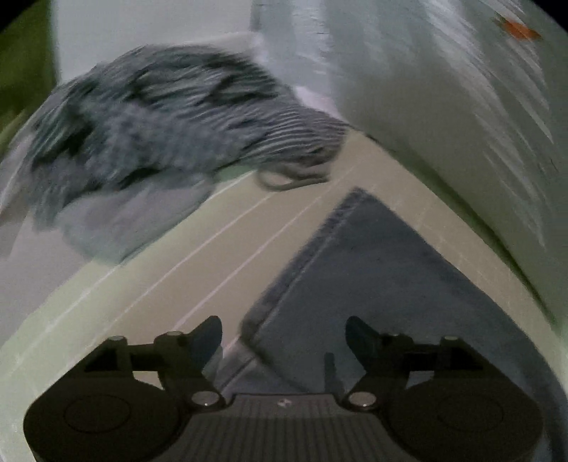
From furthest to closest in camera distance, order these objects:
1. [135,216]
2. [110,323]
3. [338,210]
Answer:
[338,210] > [135,216] > [110,323]

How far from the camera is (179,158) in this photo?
22.4 cm

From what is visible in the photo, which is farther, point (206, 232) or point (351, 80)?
point (351, 80)

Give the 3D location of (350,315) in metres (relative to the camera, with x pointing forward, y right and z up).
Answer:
(0.216, 0.055, -0.044)

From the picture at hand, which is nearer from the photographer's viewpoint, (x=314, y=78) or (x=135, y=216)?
(x=135, y=216)

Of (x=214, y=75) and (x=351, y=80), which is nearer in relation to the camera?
(x=214, y=75)

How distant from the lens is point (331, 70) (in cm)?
36.2

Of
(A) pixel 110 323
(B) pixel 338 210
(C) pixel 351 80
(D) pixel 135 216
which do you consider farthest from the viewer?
(C) pixel 351 80

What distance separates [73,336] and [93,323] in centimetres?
2.2

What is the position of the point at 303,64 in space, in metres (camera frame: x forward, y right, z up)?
(0.383, 0.035, 0.355)

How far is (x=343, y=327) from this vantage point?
0.21 metres

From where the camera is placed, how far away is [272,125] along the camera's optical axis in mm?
282

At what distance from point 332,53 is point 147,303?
1.462 ft

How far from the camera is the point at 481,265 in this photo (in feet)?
1.00

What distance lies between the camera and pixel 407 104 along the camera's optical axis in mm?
314

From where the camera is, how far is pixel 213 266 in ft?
0.71

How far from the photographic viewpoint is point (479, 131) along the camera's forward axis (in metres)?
0.25

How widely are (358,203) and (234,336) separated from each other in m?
0.19

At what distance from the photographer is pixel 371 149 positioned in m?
0.39

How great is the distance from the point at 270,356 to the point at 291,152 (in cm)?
21.3

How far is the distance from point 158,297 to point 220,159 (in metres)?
0.14

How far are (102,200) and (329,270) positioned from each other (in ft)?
0.72

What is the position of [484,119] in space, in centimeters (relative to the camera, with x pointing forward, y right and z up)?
(23.4, 25.9, 18.4)
